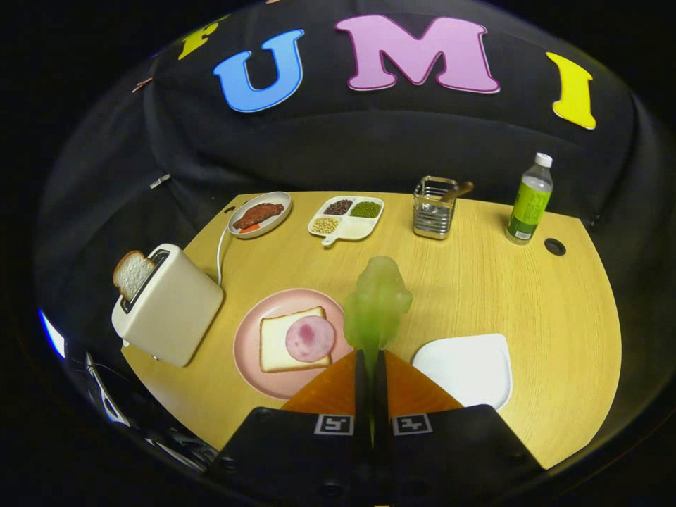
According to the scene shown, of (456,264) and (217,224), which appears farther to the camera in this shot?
(217,224)

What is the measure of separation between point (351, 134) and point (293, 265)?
1.355 ft

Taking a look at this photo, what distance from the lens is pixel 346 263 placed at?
1.436ft

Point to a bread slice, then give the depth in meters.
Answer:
[277,343], 0.313 meters

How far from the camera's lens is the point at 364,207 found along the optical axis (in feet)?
1.780

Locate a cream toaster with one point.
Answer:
[172, 306]

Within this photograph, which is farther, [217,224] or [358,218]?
[217,224]

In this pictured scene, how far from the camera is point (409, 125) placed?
18.36 inches

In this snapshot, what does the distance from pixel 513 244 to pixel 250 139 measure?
82.3cm

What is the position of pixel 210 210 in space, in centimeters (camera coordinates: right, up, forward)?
(-63.1, 24.1, 99.7)

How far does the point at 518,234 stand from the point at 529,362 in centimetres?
27.8

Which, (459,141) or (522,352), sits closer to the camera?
(522,352)

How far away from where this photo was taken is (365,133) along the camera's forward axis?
0.525m

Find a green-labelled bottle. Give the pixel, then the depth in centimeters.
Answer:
(529, 201), 28.8 centimeters

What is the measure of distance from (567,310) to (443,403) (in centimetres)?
36.9

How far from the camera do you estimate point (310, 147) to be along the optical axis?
24.24 inches

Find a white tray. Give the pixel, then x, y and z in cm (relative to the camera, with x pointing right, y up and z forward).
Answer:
[469, 367], at (16.6, -17.2, 23.2)

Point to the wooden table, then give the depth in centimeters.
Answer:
(522,296), 28.3 centimeters

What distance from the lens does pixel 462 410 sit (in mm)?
56

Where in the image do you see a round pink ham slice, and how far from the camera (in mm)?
(310, 339), 305 mm

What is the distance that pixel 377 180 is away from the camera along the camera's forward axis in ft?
2.085

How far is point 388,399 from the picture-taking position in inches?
3.16

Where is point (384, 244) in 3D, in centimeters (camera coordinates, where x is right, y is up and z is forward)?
(9.2, 2.0, 45.1)
